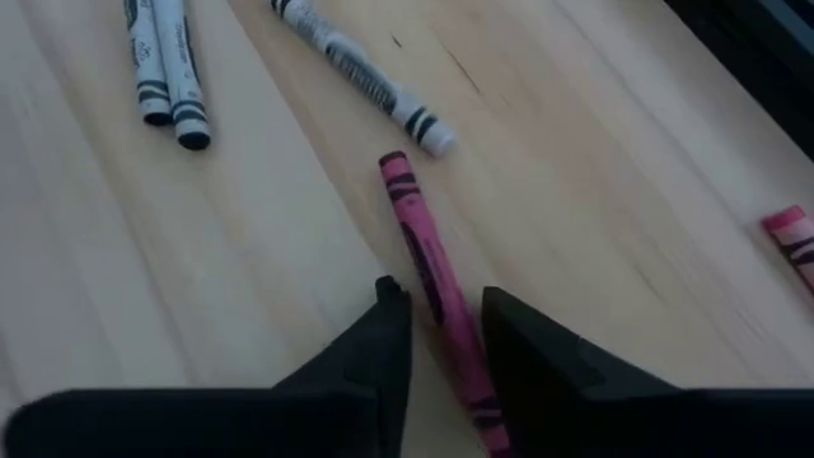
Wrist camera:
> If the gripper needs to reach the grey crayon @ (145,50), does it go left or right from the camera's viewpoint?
left
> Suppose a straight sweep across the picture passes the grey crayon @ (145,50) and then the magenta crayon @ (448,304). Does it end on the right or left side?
right
